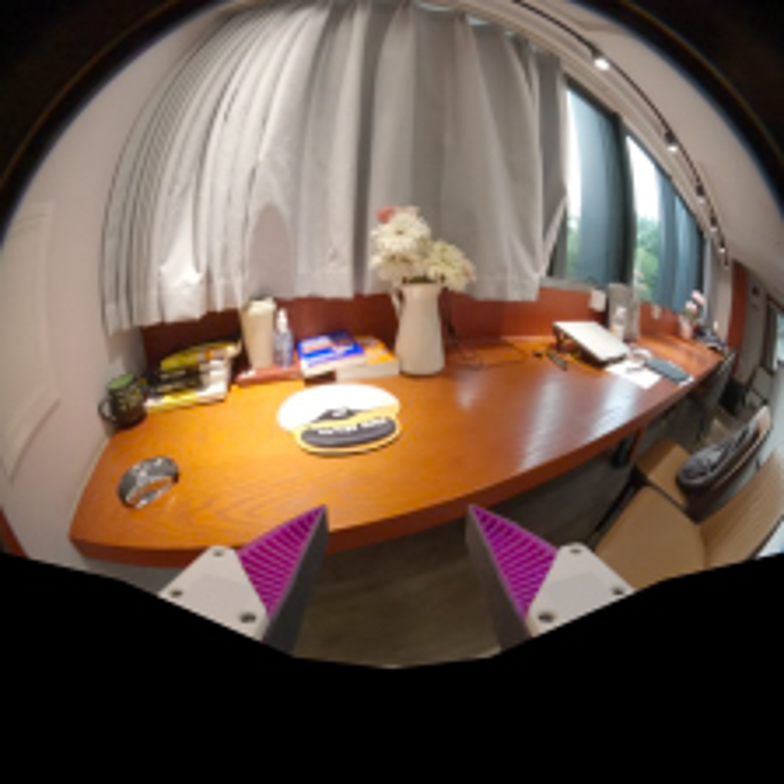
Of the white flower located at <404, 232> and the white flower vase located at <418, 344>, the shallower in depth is the white flower.
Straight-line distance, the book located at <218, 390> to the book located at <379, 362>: 37.7 cm.
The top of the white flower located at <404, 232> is 37.3 cm above the table.
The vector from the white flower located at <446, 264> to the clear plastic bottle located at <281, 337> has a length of 40.3 cm.
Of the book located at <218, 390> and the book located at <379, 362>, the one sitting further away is the book located at <379, 362>.
